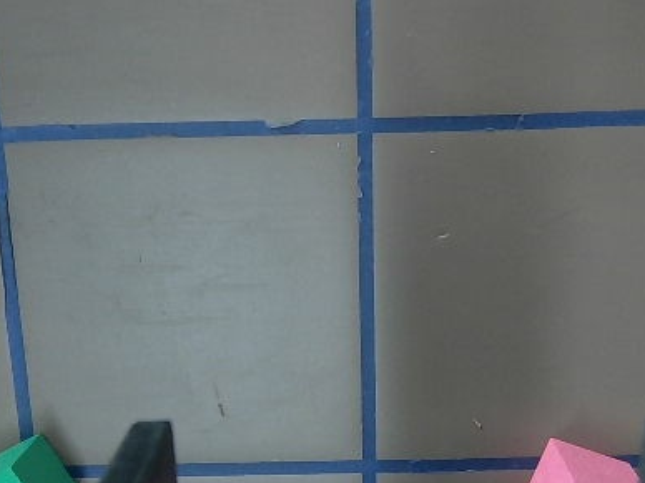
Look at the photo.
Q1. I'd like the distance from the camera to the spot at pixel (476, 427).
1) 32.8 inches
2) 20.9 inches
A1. 2

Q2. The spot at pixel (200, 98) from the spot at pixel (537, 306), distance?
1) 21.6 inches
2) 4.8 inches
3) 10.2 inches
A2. 3

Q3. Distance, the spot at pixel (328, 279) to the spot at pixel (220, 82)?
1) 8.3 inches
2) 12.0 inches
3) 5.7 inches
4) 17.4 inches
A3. 3

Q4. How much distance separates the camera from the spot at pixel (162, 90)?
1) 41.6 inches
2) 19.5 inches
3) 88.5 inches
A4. 2

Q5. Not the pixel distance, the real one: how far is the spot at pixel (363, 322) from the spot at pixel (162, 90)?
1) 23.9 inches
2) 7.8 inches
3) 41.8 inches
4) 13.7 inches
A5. 2

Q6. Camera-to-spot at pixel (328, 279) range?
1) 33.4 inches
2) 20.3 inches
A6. 2

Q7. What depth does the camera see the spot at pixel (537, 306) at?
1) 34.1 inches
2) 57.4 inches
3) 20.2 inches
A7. 3

